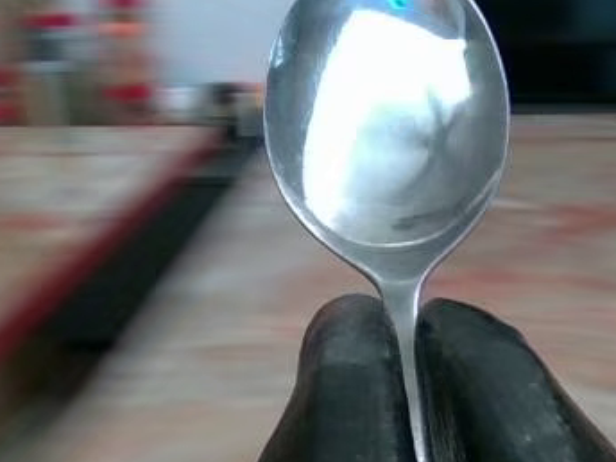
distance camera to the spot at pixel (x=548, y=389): 3 inches.
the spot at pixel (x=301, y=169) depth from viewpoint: 5 inches.
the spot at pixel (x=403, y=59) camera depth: 5 inches.
